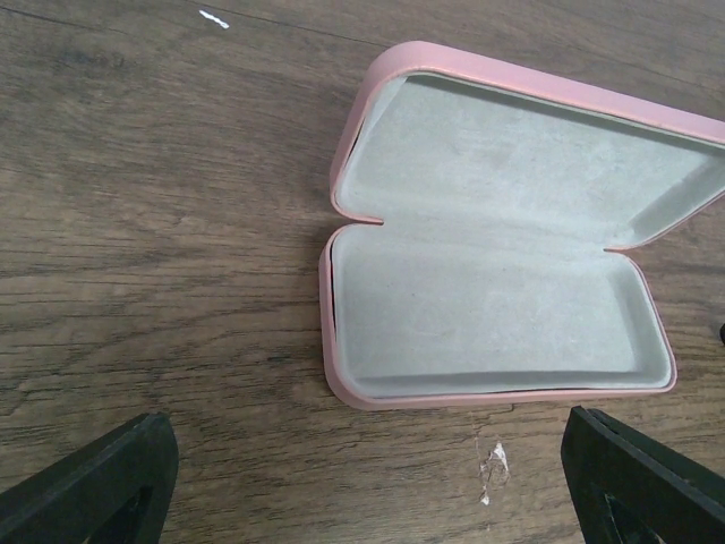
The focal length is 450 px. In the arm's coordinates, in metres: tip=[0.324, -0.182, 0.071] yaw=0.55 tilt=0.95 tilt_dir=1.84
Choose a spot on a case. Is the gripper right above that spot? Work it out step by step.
Case: at (496, 184)
Spot straight below the gripper: (303, 458)
Offset right in the image ≈ 0.066 m
Offset up in the image ≈ 0.104 m
Image right, in the arm's axes = (cos(yaw), sin(yaw)) = (cos(0.55), sin(0.55)) = (0.853, 0.523)
Image up, in the arm's axes = (-sin(yaw), cos(yaw)) = (-0.523, 0.853)
Move = offset right × image right + offset up × image up = 0.066 × (0.853, 0.523) + 0.104 × (-0.523, 0.853) = (0.002, 0.123) m
Goal = tip + move = (0.324, -0.182) + (0.002, 0.123) = (0.326, -0.059) m
Length of the move = √(0.002² + 0.123²) = 0.123 m
Lined up (within 0.02 m)? 0.123 ≥ 0.02, so no
